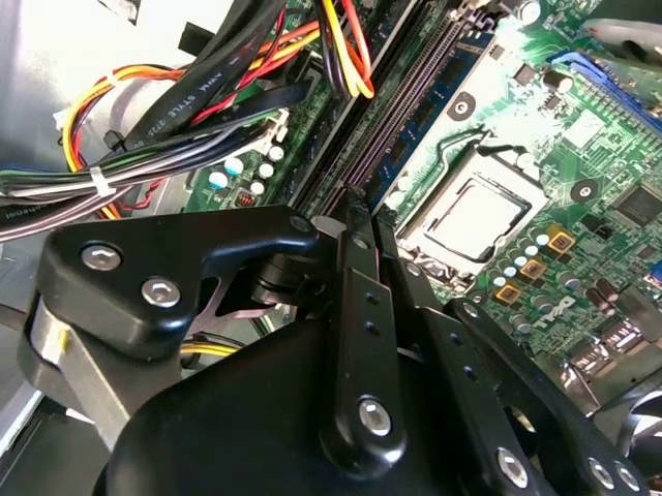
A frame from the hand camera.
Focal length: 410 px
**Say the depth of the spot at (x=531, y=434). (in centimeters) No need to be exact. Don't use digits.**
Nine centimetres

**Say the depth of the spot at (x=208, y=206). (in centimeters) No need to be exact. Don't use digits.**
Nineteen centimetres

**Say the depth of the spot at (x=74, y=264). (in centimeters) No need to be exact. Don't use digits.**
Seven centimetres

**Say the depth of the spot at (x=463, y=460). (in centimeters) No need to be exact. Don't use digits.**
Seven centimetres

